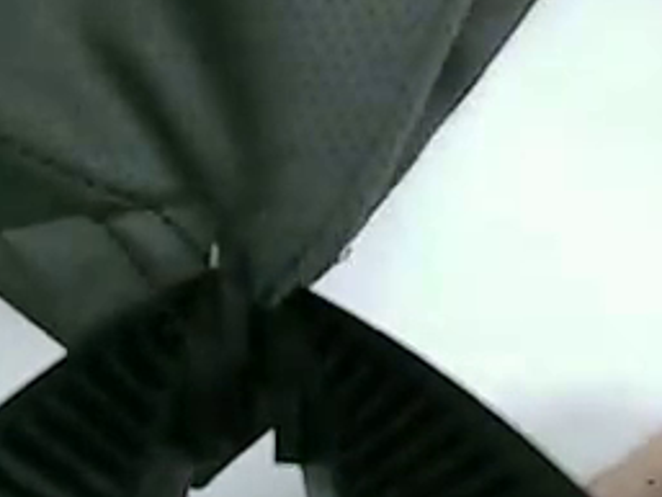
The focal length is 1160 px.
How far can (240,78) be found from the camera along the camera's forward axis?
0.13 metres

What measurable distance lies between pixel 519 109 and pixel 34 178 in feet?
0.20

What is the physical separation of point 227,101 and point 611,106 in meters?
0.05

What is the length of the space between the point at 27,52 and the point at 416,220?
56mm

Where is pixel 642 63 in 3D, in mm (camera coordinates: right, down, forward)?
(40, -24, 148)

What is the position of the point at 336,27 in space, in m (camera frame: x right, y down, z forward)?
(0.001, -0.024, 0.127)

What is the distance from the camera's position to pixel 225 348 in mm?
125

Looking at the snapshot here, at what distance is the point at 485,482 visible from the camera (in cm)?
10.0

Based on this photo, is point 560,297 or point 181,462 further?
point 560,297

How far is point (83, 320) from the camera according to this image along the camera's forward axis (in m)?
0.15

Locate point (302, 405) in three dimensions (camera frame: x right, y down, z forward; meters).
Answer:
(-0.003, 0.016, 0.119)

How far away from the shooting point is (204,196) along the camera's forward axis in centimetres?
14.3

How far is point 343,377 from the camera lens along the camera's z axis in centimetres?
11.7

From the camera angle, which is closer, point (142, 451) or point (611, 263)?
point (142, 451)

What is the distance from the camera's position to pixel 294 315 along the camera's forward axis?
0.423 ft

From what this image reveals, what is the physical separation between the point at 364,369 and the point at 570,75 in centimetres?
5.4

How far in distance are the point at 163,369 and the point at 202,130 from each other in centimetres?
3.5

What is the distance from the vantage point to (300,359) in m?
0.12

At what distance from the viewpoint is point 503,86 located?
0.489 feet

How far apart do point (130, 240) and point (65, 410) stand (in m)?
0.04
